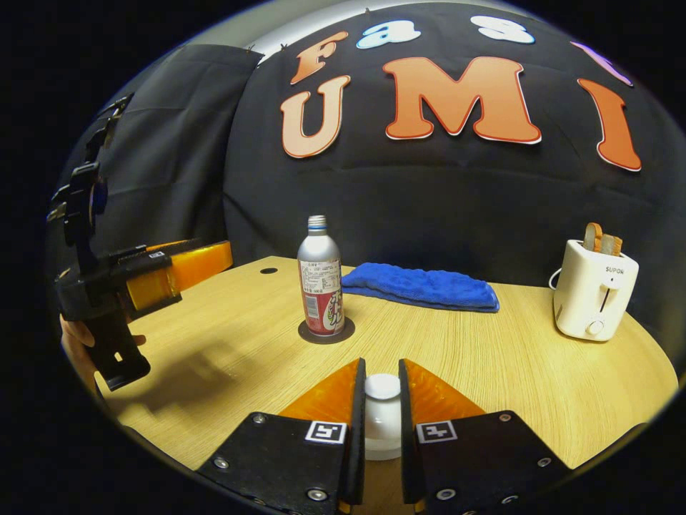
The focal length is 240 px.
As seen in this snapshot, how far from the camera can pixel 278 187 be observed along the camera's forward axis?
750 millimetres

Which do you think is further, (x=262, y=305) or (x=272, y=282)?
(x=272, y=282)

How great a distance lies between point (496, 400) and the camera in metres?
0.161

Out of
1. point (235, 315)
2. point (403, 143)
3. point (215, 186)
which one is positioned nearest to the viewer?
point (235, 315)

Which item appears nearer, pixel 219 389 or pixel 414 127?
pixel 219 389

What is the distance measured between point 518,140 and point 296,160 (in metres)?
0.630

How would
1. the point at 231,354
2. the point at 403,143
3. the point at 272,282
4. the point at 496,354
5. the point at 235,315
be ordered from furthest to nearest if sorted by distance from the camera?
the point at 272,282 → the point at 403,143 → the point at 235,315 → the point at 231,354 → the point at 496,354

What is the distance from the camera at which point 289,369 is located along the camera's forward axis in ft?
0.879

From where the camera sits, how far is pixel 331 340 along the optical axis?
331 millimetres

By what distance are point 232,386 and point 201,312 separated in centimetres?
27.9

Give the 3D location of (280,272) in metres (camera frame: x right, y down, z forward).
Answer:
(-0.192, 0.052, 0.678)

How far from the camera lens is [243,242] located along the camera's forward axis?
0.975 meters

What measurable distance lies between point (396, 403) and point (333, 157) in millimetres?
647

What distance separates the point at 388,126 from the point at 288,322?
557 millimetres

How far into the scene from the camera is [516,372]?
194mm

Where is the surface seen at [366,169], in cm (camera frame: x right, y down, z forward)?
(5.3, -26.0, 55.2)

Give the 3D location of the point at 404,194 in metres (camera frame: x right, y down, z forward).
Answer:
(0.146, -0.176, 0.529)

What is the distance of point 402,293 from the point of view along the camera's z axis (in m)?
0.447

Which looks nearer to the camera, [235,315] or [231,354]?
[231,354]

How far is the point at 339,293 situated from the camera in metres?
0.327

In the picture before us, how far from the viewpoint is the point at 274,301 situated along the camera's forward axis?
0.487 meters

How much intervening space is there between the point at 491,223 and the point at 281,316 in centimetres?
50.1

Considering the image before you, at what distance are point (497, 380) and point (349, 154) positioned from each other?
63.9cm
